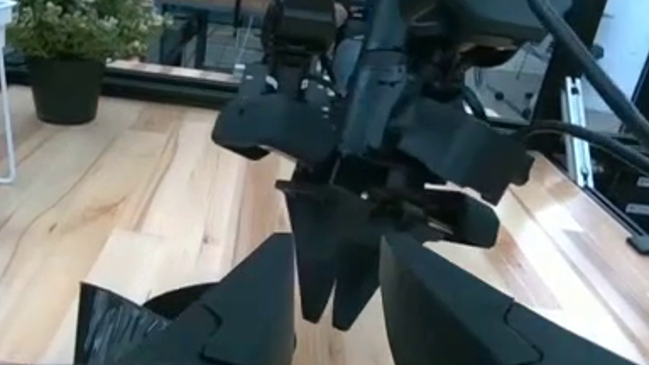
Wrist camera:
Which is further off, the point at (396, 305) or the point at (470, 21)? Answer: the point at (470, 21)
Which is further off, the point at (254, 298) or the point at (90, 166)? Answer: the point at (90, 166)
Which is further off, the point at (87, 16) or the point at (0, 14)? Answer: the point at (87, 16)
Distance of the point at (14, 85) from camera < 1m? Answer: yes
